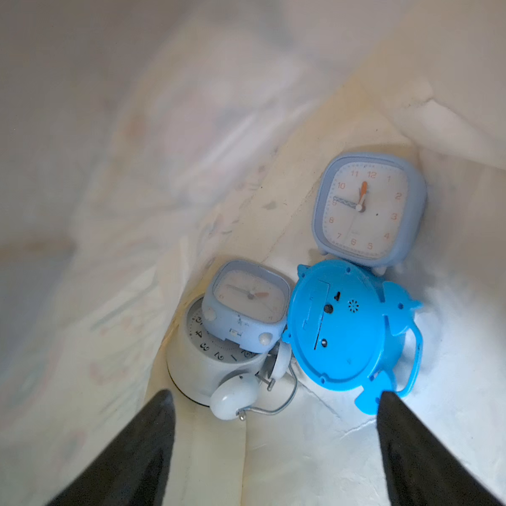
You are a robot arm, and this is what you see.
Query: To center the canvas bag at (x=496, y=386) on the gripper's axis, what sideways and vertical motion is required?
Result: right by 0.150 m; down by 0.077 m
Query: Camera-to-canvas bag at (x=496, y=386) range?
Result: approx. 0.193 m
